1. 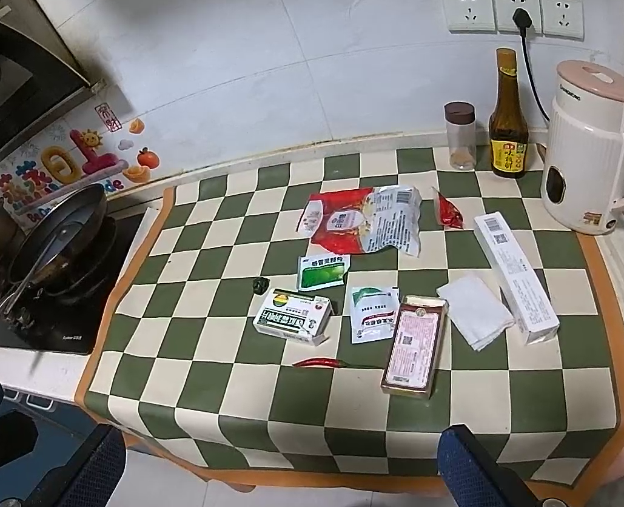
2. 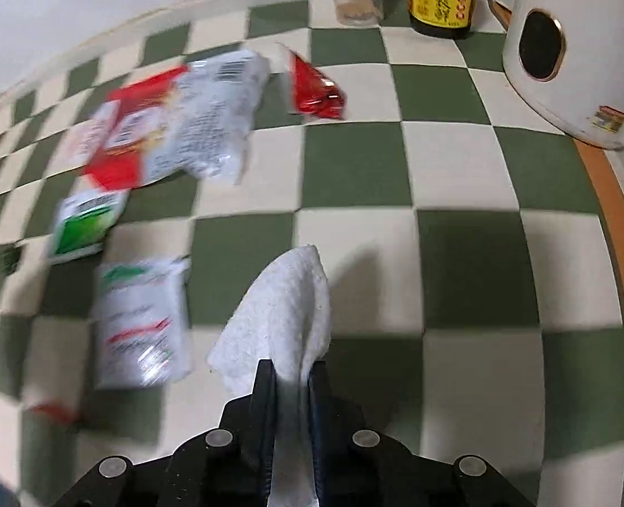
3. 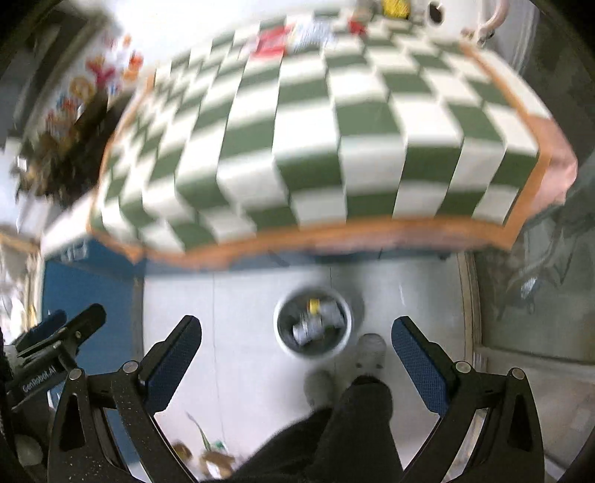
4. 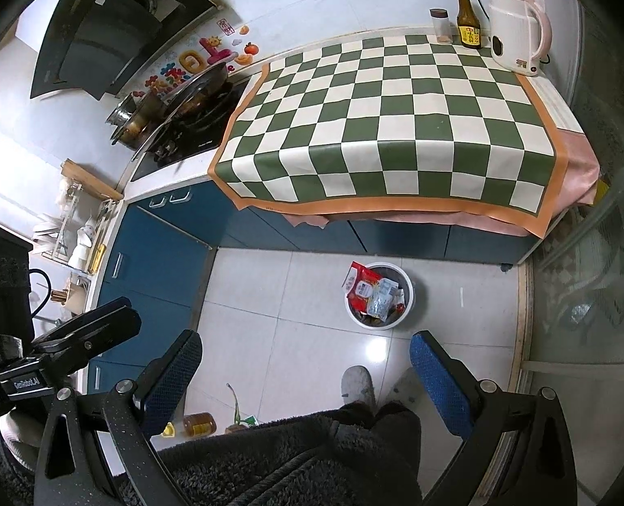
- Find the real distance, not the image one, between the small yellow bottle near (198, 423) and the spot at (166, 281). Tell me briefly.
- About 0.851 metres, straight-line.
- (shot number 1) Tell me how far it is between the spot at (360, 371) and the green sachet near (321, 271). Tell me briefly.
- roughly 0.188 metres
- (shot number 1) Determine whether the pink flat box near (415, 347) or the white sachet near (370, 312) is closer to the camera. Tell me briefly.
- The pink flat box sits closer.
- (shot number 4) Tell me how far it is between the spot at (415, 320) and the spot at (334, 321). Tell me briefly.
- Roughly 0.371 metres.
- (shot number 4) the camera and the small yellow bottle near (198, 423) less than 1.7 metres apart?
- yes
